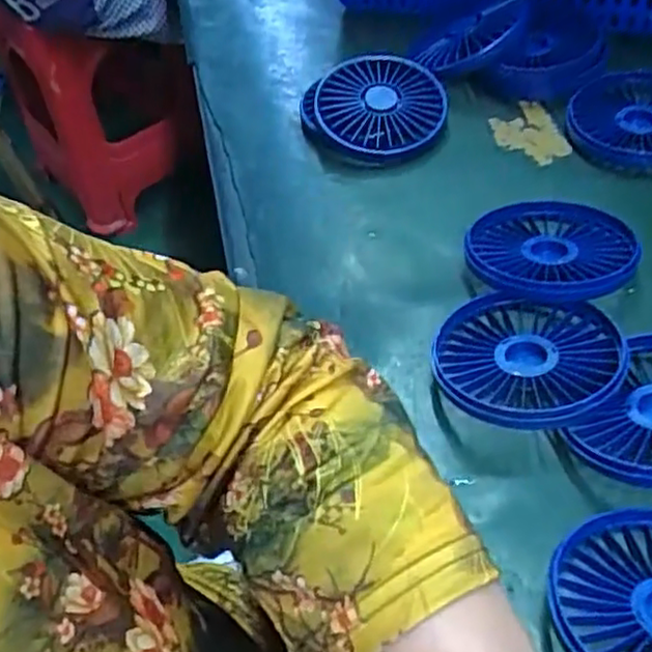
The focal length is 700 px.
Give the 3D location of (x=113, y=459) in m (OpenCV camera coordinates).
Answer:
(-0.068, 0.043, 0.225)

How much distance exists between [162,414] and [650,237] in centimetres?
30.4

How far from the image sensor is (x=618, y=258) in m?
0.37

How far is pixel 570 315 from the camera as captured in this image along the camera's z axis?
357 millimetres

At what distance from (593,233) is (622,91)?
143mm

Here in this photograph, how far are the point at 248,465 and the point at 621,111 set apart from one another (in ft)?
1.17

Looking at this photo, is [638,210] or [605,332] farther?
[638,210]

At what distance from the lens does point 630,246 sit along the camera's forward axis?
14.83 inches

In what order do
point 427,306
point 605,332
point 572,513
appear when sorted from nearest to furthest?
point 572,513 < point 605,332 < point 427,306

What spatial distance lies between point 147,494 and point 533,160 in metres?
0.33

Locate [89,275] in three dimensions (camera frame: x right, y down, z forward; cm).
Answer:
(-7.4, -1.6, 22.1)

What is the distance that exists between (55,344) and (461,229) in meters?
0.27

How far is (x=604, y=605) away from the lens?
263mm

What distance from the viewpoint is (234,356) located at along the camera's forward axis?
250 mm

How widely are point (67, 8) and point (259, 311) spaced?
902mm

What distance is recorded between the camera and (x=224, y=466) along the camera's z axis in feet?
0.83

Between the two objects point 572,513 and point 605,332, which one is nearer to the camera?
point 572,513

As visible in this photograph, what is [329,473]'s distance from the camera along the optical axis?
0.792 ft

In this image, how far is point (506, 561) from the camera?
11.60 inches

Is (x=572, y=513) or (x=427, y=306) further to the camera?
(x=427, y=306)

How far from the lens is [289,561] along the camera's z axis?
24.1 centimetres

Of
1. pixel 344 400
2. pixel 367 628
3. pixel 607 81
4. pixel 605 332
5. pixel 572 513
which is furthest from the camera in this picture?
pixel 607 81

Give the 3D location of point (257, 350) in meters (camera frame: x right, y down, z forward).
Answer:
(-0.025, 0.009, 0.256)
